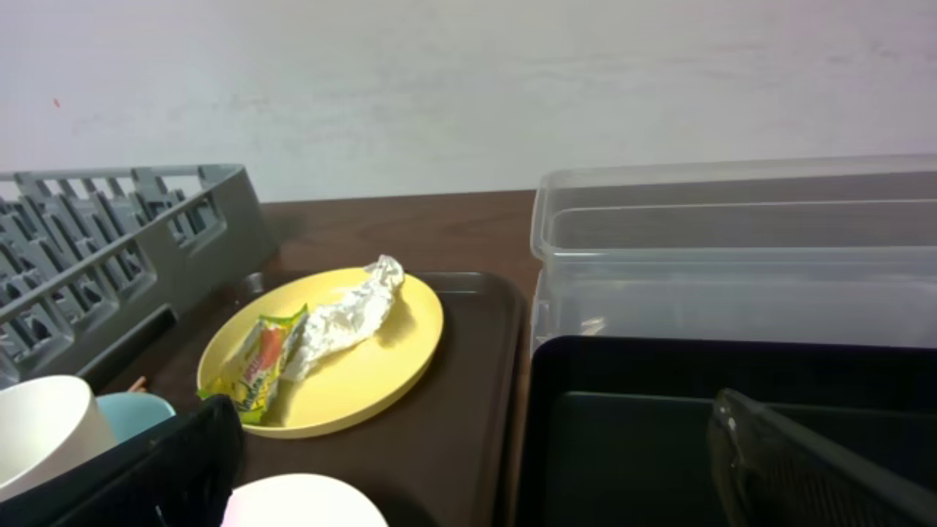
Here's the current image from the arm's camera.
Seen from the wrist camera, the plate at column 359, row 379 is offset from the fingertips by 7.7 cm left.
The side offset from the fingertips to the cup at column 56, row 395 works out to 21.6 cm left.
Measured at the fingertips, my distance to the black tray at column 622, row 390 is 24.3 cm.
